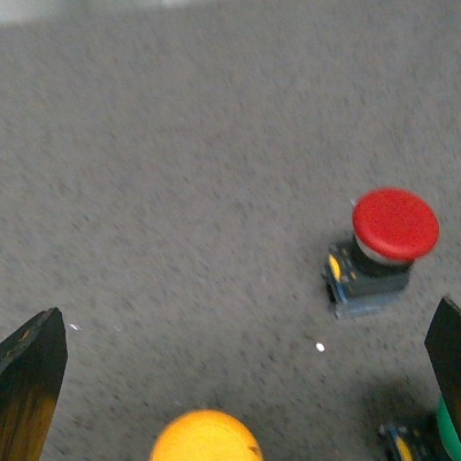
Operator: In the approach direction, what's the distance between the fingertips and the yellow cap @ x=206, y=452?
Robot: 1.5 cm
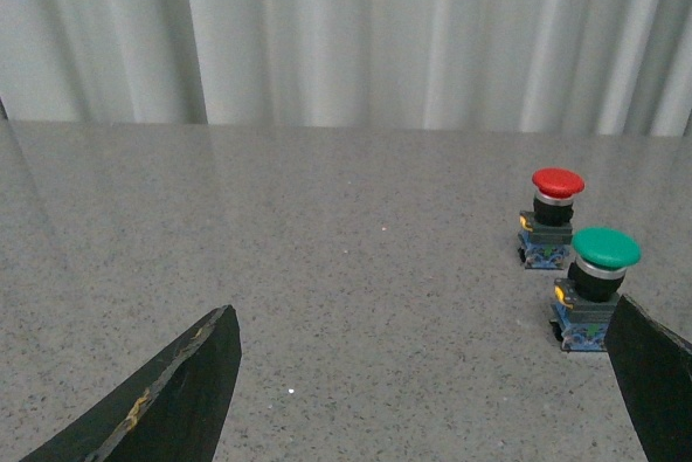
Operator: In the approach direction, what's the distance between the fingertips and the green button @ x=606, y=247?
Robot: 14.9 cm
